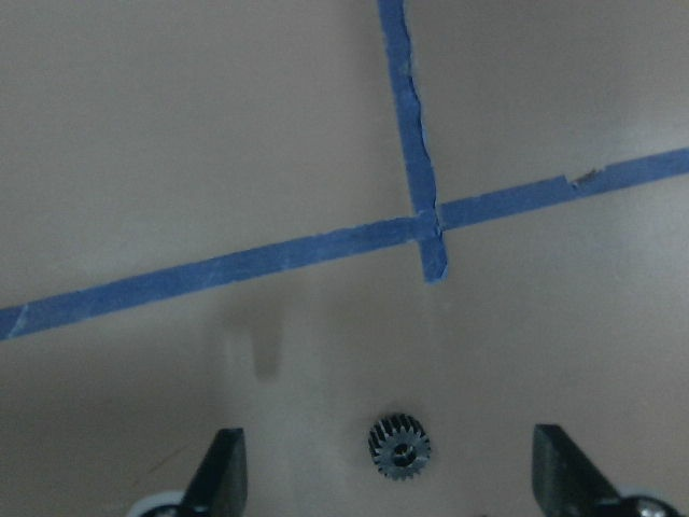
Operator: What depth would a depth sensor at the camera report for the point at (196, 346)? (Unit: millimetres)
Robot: 172mm
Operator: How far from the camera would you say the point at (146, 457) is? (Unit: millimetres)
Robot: 176mm
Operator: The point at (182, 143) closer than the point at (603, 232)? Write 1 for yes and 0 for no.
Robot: 1
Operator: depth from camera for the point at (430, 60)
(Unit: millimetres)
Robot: 170mm
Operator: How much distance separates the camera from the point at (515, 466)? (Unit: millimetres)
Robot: 202mm
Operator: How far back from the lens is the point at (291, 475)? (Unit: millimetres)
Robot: 186mm
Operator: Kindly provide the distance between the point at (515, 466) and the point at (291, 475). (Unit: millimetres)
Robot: 90mm
